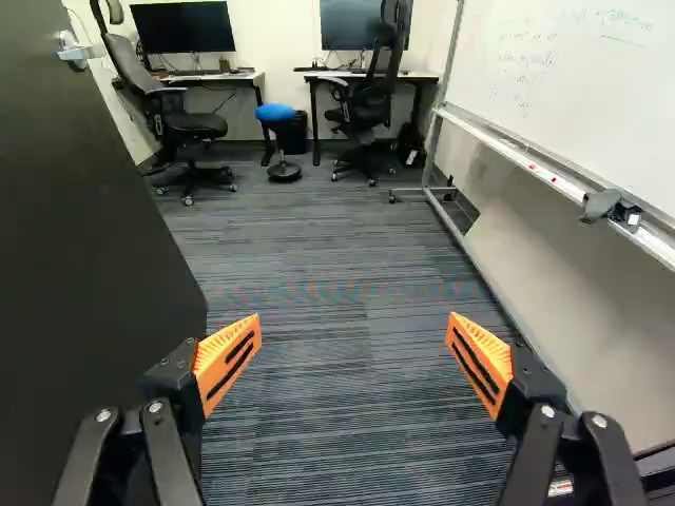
In this image, the depth of the surface at (529, 185) is roughly 1132 millimeters.
The surface at (440, 265) lies at a distance from the surface at (350, 100) of about 1460 millimeters.
The distance between the lens and the surface at (460, 424) is 885 millimeters.
